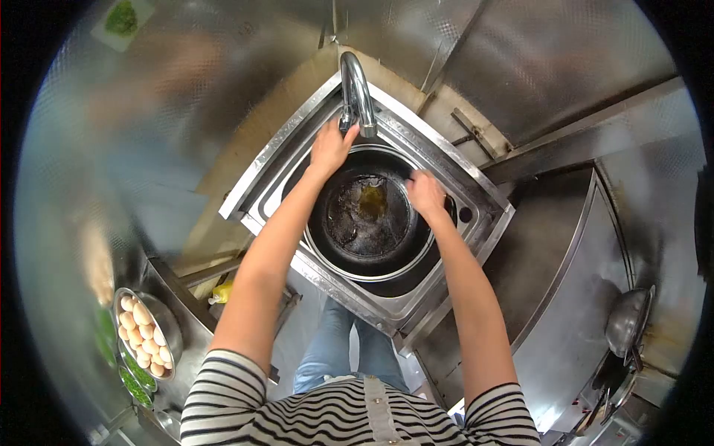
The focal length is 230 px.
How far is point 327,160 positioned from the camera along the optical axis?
38.9cm

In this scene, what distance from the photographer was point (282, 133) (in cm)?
44.4

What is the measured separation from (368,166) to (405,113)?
22.6 cm

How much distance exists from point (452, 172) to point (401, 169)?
0.512 ft

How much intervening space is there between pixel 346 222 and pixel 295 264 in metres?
0.204

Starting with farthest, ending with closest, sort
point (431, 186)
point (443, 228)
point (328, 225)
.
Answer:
point (328, 225) → point (431, 186) → point (443, 228)

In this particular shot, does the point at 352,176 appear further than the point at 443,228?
Yes

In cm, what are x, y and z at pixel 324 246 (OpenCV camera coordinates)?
(-11.3, 6.6, 64.9)

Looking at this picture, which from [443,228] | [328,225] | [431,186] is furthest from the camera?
[328,225]

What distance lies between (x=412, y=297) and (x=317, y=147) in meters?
0.427

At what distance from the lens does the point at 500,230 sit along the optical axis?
47.7cm

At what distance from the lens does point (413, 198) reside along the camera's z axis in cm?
44.1

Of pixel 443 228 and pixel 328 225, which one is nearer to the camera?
pixel 443 228

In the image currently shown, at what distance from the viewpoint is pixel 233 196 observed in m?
0.440

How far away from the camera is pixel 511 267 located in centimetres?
49.8

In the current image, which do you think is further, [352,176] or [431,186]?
[352,176]

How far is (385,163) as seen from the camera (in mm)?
648

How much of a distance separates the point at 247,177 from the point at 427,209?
37.8 cm

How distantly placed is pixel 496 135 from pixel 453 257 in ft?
1.544

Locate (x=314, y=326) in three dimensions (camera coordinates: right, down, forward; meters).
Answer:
(-0.280, 0.586, 1.186)

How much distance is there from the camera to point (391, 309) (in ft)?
1.802

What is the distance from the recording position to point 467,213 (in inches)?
22.03

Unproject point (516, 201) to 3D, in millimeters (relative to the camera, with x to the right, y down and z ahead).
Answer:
(487, -71, 608)
